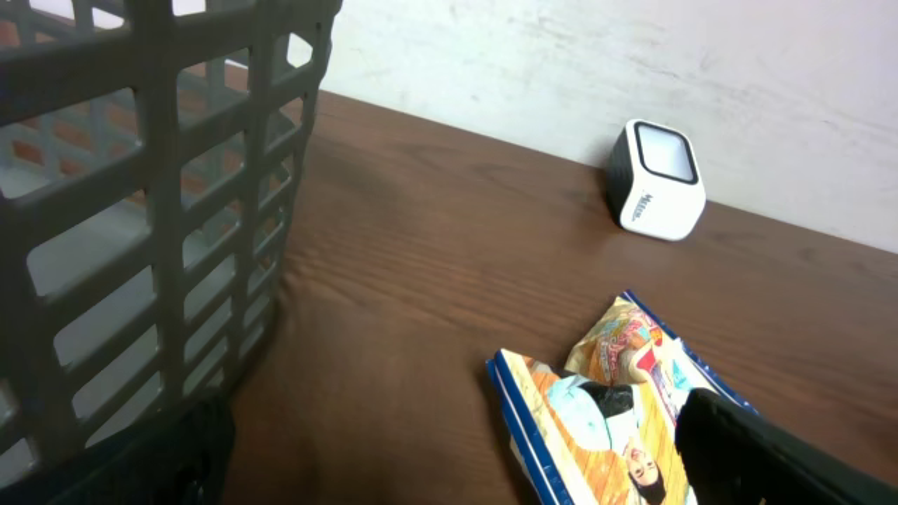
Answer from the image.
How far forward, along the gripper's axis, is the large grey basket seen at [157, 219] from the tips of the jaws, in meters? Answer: 0.040
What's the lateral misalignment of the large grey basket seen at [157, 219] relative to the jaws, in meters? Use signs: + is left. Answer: +0.077
